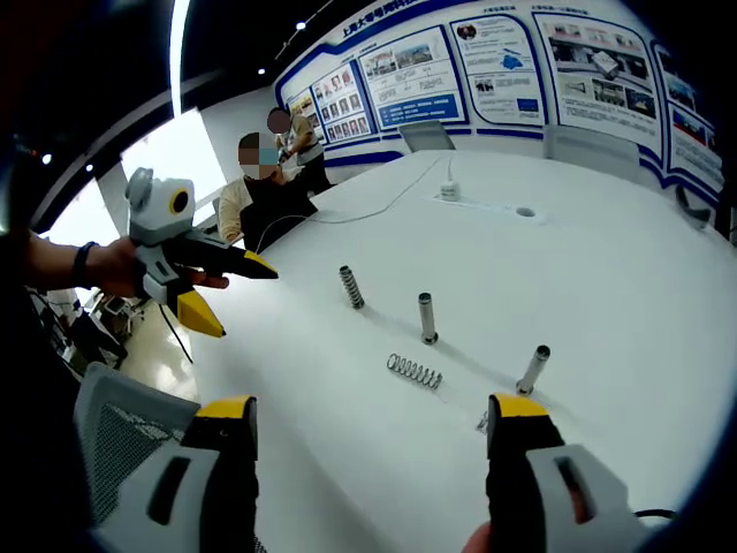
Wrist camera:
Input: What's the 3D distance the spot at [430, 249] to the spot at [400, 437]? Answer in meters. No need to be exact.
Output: 0.27 meters
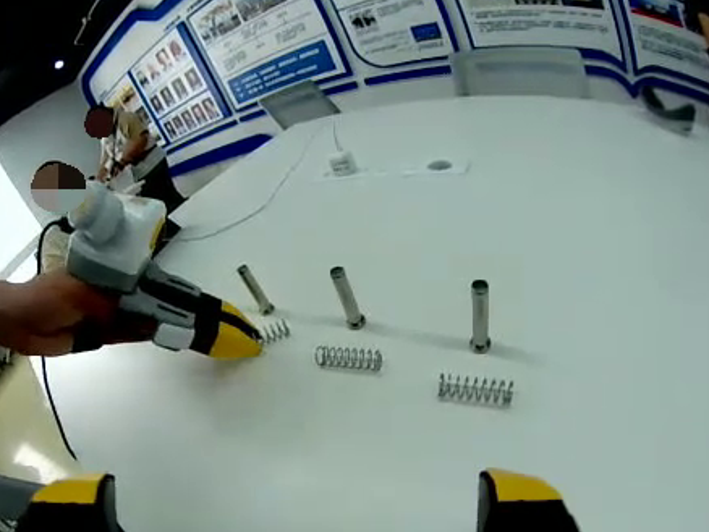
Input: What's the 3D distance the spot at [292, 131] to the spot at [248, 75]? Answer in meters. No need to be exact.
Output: 1.75 meters
